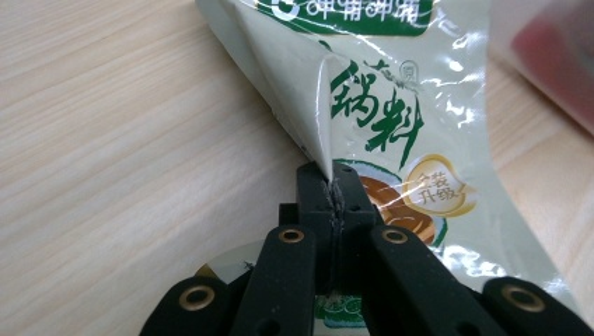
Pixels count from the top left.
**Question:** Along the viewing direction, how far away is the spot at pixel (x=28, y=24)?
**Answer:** That's 5.9 in.

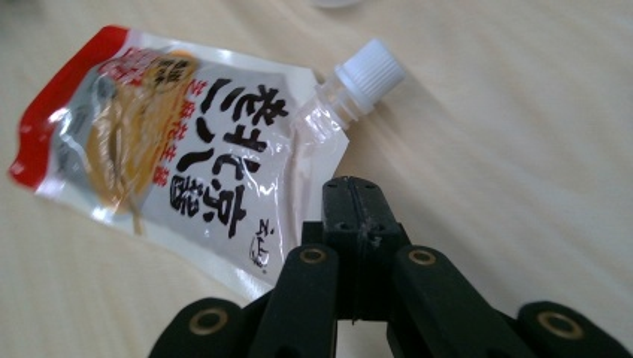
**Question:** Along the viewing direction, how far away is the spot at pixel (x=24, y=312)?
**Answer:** That's 5.8 in.

